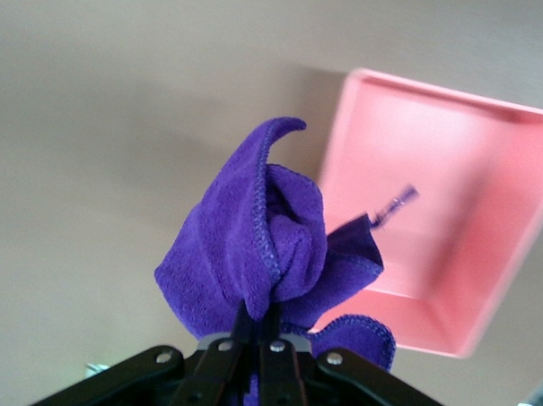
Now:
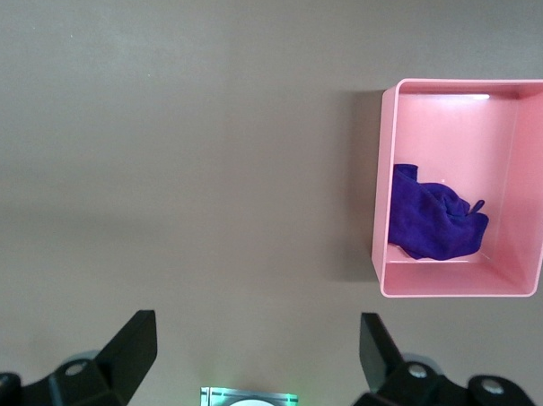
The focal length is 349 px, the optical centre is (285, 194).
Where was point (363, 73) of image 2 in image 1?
[325, 47]
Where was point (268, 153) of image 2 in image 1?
[190, 126]
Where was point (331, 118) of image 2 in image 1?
[275, 98]
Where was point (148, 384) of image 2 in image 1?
[32, 349]
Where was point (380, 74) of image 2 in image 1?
[347, 53]
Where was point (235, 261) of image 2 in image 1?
[138, 242]
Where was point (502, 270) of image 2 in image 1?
[439, 314]
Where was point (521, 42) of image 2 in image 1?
[537, 49]
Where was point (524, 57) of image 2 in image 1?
[536, 71]
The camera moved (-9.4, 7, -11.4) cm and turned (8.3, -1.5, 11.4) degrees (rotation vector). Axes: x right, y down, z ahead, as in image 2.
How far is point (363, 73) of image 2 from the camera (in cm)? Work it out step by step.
Same point in image 1: (325, 47)
Lens distortion: small
Corrected for the turn = (325, 47) rotated by (-8.3, 1.5, -11.4) degrees = (308, 97)
Disparity in x = 308 - 363 = -55 px
Pixels from centre = 308 - 285 = 23 px
Depth = (focal length * move right - pixels from centre * move ahead) / disparity = (349 * (-9.4) - 23 * (-11.4)) / (-55) = (-3280.6 - (-262.2)) / (-55) = -3018.4 / (-55) = 54.9 cm
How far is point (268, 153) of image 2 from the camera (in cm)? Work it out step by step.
Same point in image 1: (190, 126)
Lens distortion: small
Corrected for the turn = (190, 126) rotated by (-8.3, 1.5, -11.4) degrees = (195, 196)
Disparity in x = 195 - 268 = -73 px
Pixels from centre = 195 - 285 = -90 px
Depth = (focal length * move right - pixels from centre * move ahead) / disparity = (349 * (-9.4) - (-90) * (-11.4)) / (-73) = (-3280.6 - 1026) / (-73) = -4306.6 / (-73) = 59.0 cm
